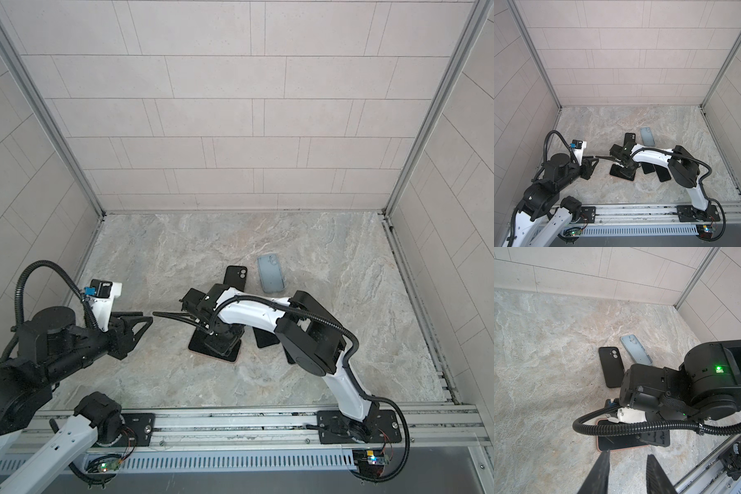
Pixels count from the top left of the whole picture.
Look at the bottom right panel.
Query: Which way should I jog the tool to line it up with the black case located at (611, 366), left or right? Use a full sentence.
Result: The black case located at (611, 366) is positioned to the gripper's left.
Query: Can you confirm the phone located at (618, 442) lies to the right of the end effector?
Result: Nope.
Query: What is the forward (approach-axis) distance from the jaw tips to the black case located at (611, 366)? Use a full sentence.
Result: The gripper's remaining advance to be level with the black case located at (611, 366) is 37.3 centimetres.
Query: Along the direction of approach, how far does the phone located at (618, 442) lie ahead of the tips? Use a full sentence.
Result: The approach depth from the fingertips to the phone located at (618, 442) is about 18.8 centimetres.
